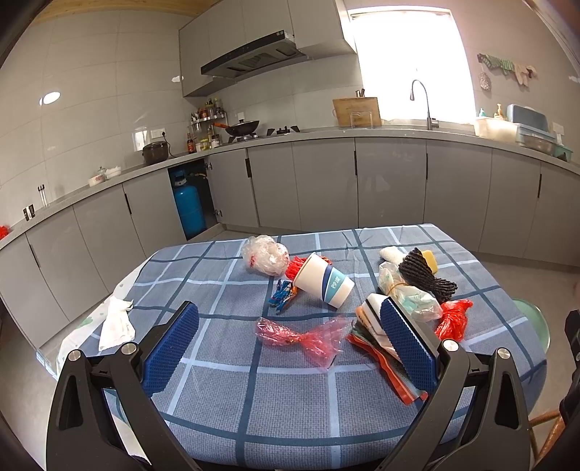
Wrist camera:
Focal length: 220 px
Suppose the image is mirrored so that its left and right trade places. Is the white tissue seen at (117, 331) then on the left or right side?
right
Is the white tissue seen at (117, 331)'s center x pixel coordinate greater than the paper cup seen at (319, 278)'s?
no
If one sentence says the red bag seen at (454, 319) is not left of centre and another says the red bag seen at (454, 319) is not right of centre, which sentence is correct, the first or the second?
the first
